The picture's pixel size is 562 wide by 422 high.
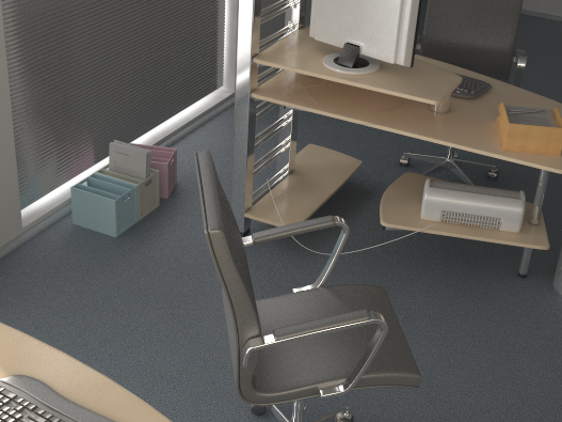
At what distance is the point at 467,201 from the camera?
4042mm

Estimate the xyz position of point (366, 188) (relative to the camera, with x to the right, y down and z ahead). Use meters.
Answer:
(0.45, -0.12, 5.00)

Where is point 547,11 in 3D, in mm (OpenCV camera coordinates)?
(2238, -1672, 7937)

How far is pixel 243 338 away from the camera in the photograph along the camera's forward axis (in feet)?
8.59

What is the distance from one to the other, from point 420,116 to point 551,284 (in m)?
1.01

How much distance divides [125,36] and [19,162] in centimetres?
92

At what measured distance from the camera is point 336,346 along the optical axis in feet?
9.42

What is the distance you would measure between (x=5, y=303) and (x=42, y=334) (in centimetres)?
28

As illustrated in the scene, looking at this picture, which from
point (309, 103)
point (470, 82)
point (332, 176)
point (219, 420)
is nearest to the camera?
point (219, 420)

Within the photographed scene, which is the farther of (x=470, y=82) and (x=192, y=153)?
(x=192, y=153)

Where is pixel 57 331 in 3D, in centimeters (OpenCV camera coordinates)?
(-89, 48, 375)

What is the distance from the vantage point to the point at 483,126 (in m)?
3.95

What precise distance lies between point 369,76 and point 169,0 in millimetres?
1609

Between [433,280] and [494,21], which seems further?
[494,21]

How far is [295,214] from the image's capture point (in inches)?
174

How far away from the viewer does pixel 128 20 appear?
4801mm

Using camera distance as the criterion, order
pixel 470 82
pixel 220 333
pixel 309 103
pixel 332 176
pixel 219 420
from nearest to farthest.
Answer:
pixel 219 420, pixel 220 333, pixel 309 103, pixel 470 82, pixel 332 176

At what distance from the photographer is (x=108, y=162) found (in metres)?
4.97

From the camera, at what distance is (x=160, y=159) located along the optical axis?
473 cm

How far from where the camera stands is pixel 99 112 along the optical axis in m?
4.78

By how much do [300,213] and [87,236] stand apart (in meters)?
0.99

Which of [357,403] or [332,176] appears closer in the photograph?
[357,403]

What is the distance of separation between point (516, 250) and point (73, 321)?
6.91 ft
